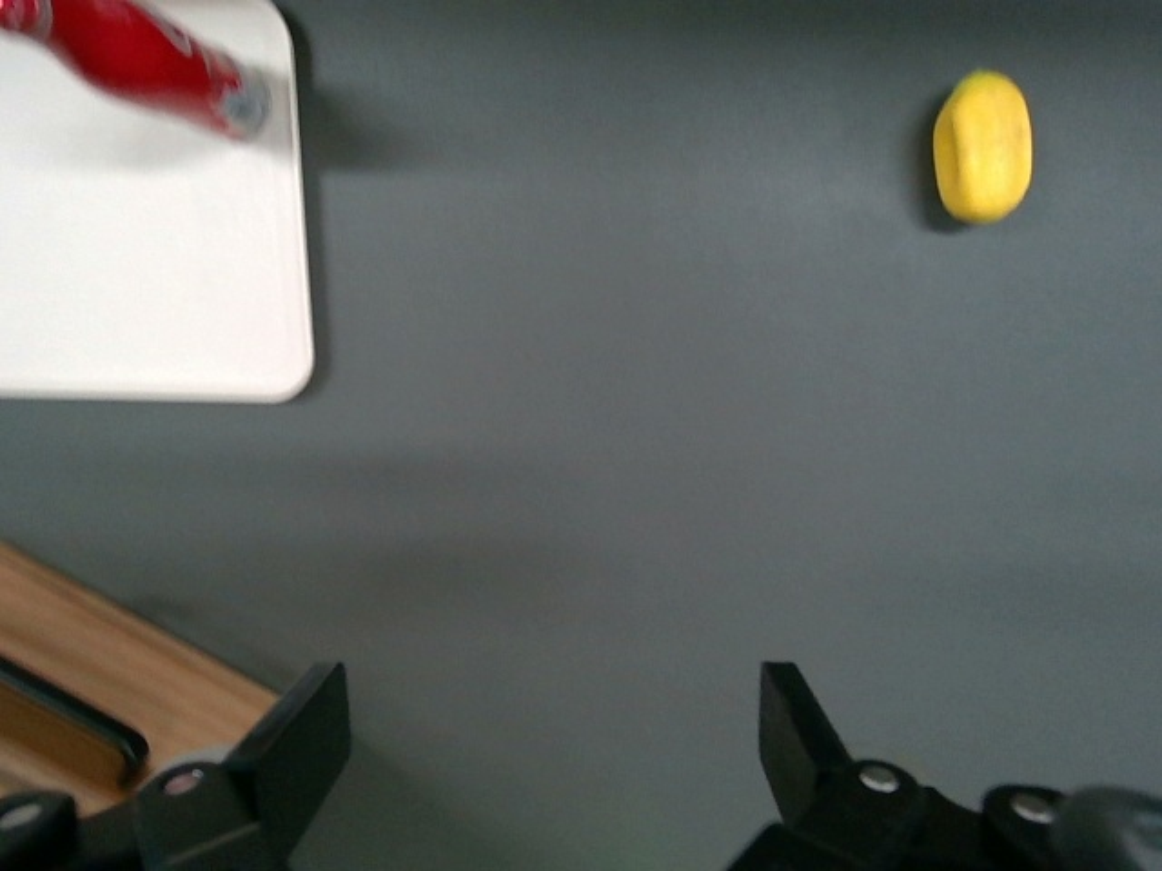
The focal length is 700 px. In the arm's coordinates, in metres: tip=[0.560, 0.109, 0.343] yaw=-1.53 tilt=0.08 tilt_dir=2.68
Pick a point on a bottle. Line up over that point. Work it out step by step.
Bottle: at (131, 53)
Spot straight below the gripper: (597, 413)
Gap right in the picture ≈ -0.219 m
Gap up in the picture ≈ 0.205 m
Picture right, in the arm's axes = (cos(yaw), sin(yaw)) = (cos(-1.53), sin(-1.53)) = (0.041, -0.999)
Picture up, in the arm's axes = (-sin(yaw), cos(yaw)) = (0.999, 0.041)
Move = gap right × picture right + gap up × picture up = -0.219 × (0.041, -0.999) + 0.205 × (0.999, 0.041) = (0.196, 0.227) m
Goal = tip + move = (0.560, 0.109) + (0.196, 0.227) = (0.756, 0.336) m
Distance to move = √(0.196² + 0.227²) = 0.300 m
Lined up before the move (within 0.02 m)? 0.300 ≥ 0.02, so no
